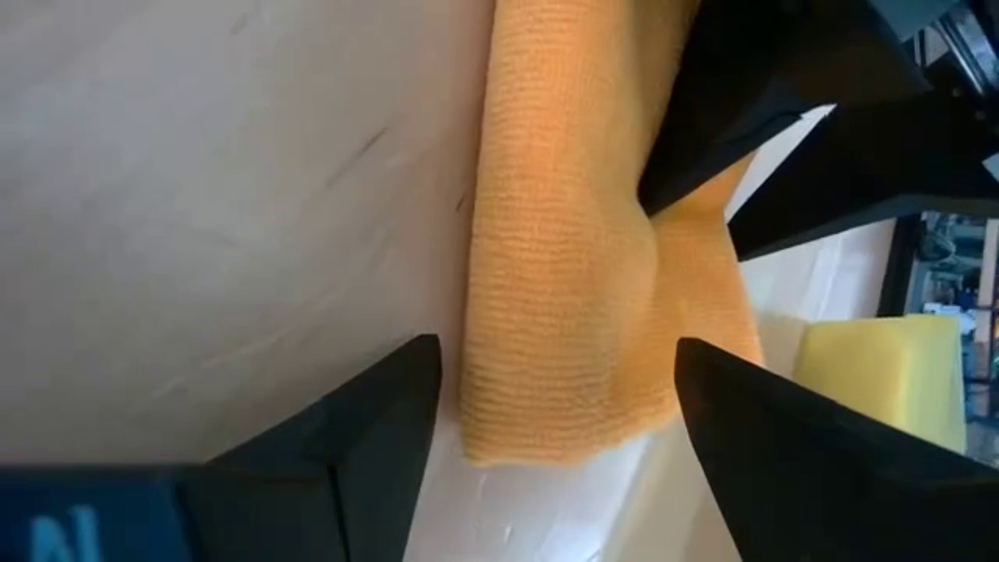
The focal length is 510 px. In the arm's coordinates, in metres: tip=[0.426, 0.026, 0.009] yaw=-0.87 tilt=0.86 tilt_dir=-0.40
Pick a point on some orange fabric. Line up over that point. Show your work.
Orange fabric: at (561, 281)
Going straight down, the gripper lands at: (532, 364)
Gap right in the picture ≈ 0.006 m
Gap up in the picture ≈ 0.018 m
Picture right, in the arm's axes = (cos(yaw), sin(yaw)) = (cos(-0.87), sin(-0.87)) = (0.645, -0.764)
Picture up, in the arm's axes = (-sin(yaw), cos(yaw)) = (0.764, 0.645)
Move = gap right × picture right + gap up × picture up = 0.006 × (0.645, -0.764) + 0.018 × (0.764, 0.645) = (0.018, 0.007) m
Goal = tip + move = (0.426, 0.026) + (0.018, 0.007) = (0.444, 0.033) m
Distance to move = √(0.018² + 0.007²) = 0.019 m
Already lined up (within 0.02 m)? 0.019 < 0.02, so yes
